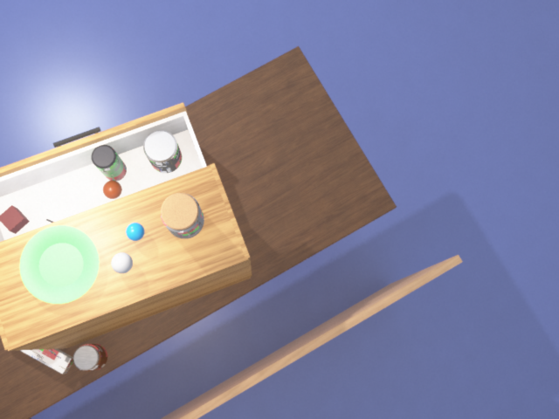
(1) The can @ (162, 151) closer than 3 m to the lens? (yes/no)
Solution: yes
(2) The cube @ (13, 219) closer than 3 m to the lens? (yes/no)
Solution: yes
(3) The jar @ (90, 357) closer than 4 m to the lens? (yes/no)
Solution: yes
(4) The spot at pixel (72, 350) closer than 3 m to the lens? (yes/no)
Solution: yes
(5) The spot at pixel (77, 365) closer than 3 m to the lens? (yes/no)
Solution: yes
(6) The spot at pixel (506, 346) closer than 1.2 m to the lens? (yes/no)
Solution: no
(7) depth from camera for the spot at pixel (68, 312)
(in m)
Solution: The depth is 1.48 m.
